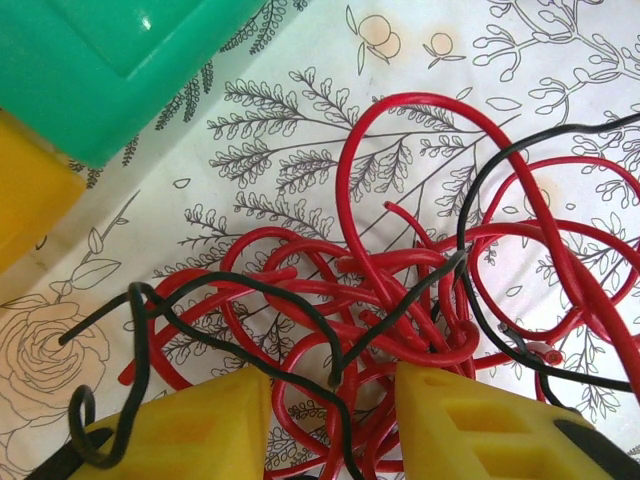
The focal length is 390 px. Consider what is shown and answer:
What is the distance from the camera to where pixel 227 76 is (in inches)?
4.04

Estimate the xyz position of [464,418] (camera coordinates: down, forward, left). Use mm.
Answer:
(33, 72, -26)

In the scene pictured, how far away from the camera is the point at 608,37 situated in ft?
0.404

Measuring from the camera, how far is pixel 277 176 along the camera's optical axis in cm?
10.4

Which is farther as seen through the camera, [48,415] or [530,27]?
[530,27]

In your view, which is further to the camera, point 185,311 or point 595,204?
point 595,204

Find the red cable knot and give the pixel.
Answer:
(400, 265)

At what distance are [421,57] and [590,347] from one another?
101 mm

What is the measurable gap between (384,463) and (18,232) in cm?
9.9

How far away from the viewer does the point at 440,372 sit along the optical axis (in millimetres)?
83

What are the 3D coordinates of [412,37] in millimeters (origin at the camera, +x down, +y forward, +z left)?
(-59, 112, -26)

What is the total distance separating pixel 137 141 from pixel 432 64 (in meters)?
0.084

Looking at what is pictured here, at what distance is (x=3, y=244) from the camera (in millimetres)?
65

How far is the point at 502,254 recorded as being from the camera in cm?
11.4

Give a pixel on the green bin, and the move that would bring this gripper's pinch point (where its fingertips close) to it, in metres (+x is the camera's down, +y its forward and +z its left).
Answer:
[101, 60], offset (-0.062, -0.034, 0.036)

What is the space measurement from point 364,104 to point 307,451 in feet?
0.314

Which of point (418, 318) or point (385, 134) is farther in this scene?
point (385, 134)

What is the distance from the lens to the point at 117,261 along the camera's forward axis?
0.097 m

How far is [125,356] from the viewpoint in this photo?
96 mm
